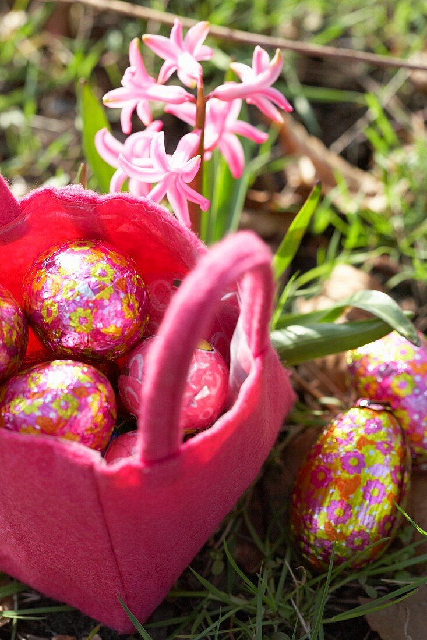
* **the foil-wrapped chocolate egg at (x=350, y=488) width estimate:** 32 mm
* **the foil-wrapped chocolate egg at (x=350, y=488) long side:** 51 mm
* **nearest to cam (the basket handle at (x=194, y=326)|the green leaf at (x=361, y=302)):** the basket handle
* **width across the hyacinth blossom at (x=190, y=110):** 60 mm
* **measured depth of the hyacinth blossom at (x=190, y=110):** 276 mm
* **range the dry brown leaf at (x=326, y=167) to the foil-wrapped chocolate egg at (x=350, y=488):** 176 mm
